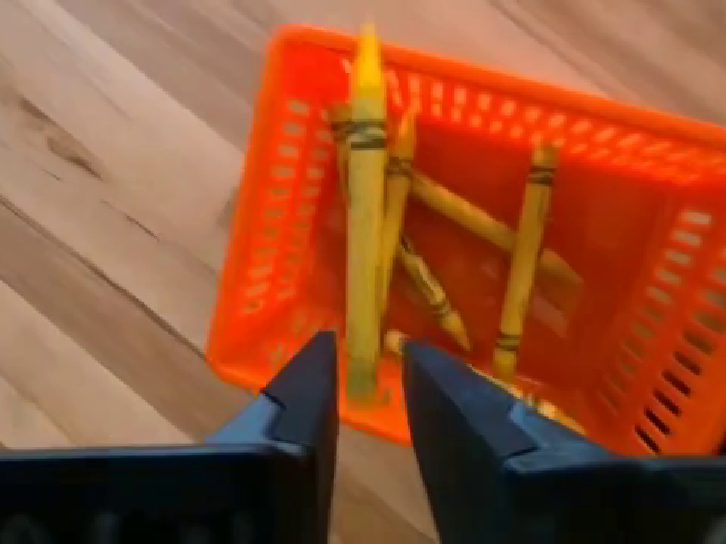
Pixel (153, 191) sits 8.4 inches from the camera.
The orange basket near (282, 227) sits 6.7 inches from the camera.
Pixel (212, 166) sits 8.2 inches from the camera.
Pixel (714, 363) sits 5.8 inches from the camera.
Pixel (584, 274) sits 7.5 inches from the camera.
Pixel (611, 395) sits 7.4 inches from the camera.
